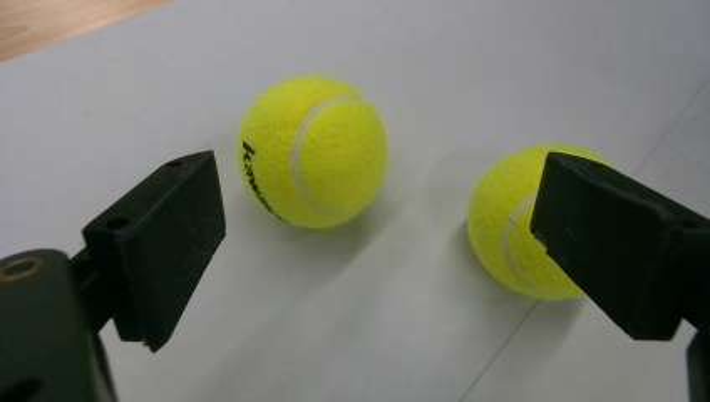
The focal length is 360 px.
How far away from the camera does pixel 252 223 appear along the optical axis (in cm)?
17.7

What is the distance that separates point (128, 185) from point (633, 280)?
0.201 meters

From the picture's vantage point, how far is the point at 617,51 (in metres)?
0.284

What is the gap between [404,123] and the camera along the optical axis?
0.720 ft

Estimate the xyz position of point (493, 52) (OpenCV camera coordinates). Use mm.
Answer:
(101, -108, 264)

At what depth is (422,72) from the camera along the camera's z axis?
0.243 m

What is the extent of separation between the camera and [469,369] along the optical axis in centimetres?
15.5

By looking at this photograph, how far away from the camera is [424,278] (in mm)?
173

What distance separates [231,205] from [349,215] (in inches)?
2.58

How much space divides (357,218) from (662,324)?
5.16 inches

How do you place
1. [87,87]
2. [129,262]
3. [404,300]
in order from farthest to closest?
[87,87]
[404,300]
[129,262]

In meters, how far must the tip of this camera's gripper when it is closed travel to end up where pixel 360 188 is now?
0.035

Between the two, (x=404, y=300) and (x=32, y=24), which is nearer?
(x=404, y=300)

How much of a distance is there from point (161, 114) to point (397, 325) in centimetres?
17.0

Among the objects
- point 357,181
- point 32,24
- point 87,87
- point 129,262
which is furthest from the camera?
point 32,24

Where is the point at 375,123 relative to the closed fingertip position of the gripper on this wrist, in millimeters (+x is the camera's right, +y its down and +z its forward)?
(4, -27, 39)

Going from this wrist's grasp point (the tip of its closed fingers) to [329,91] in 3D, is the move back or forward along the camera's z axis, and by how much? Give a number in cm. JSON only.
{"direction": "forward", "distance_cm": 3.0}

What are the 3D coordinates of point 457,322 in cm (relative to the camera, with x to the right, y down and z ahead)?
(4.7, 5.5, 16.5)

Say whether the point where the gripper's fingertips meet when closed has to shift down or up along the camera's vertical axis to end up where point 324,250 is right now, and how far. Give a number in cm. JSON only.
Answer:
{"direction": "down", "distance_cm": 2.8}

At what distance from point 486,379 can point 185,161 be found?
0.145 meters

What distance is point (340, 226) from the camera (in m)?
0.182

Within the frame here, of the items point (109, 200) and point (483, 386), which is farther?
point (109, 200)

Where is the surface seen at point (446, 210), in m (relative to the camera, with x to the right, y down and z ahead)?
(0.048, 0.005, 0.193)

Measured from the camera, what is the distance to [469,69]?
0.251 metres

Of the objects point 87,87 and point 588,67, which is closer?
point 87,87

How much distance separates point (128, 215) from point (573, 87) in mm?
285

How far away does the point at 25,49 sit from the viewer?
0.247m
